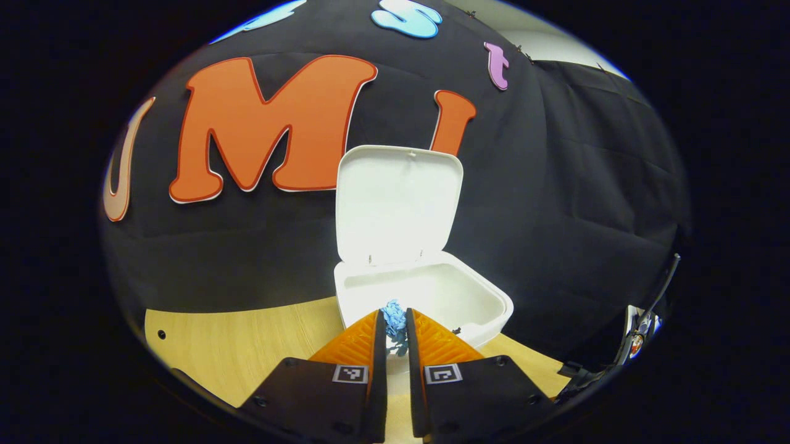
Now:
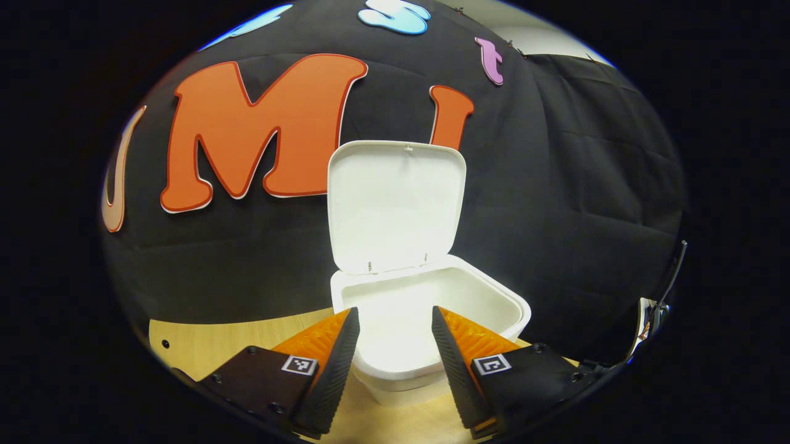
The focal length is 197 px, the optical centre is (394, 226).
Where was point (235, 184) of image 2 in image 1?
[245, 178]
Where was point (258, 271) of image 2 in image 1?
[262, 261]
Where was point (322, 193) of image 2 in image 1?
[328, 189]
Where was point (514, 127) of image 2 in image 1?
[514, 132]
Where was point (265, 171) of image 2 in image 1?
[275, 166]
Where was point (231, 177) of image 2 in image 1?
[242, 171]
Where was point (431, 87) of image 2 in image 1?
[436, 92]
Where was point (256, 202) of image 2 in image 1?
[265, 195]
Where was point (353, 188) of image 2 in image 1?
[360, 188]
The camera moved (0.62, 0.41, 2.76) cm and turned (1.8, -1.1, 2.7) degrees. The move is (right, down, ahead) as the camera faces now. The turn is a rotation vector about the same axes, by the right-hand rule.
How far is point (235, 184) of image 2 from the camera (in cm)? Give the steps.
In image 1: (245, 178)
Lens distortion: too large to triangulate
Depth ≈ 23.5 cm
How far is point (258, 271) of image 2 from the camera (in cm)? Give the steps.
In image 1: (262, 261)
Lens distortion: too large to triangulate
Depth ≈ 32.3 cm
